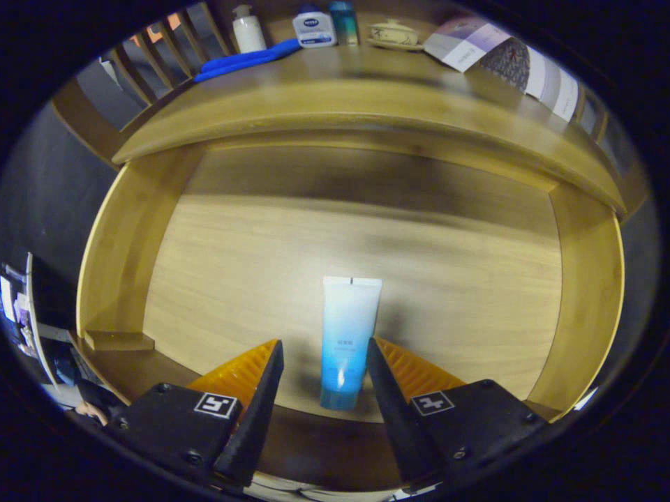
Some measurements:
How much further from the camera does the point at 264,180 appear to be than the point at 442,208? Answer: approximately 3.3 centimeters
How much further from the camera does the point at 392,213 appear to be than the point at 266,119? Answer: approximately 10.2 centimeters
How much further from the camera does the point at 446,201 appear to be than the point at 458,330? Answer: approximately 4.1 centimeters
